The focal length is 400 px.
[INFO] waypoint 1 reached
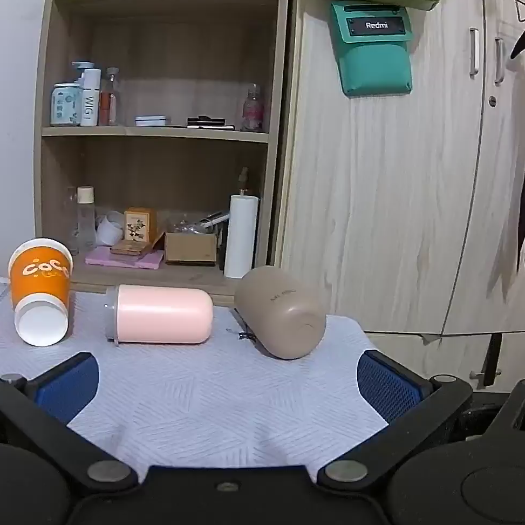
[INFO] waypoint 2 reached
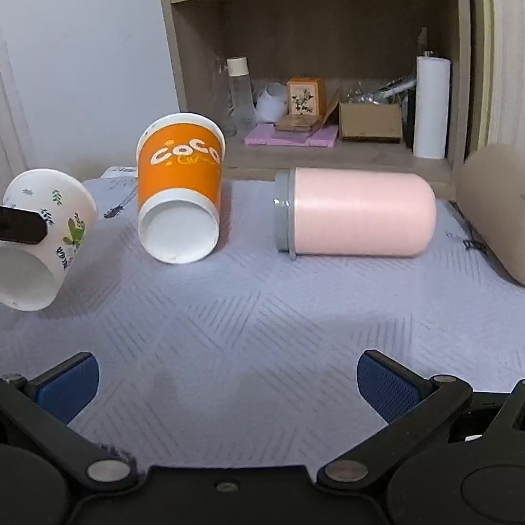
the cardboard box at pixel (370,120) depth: 26.8 inches
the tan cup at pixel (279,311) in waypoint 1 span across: 3.3 inches
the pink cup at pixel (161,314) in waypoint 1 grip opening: 2.5 inches
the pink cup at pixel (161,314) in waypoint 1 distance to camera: 16.5 inches
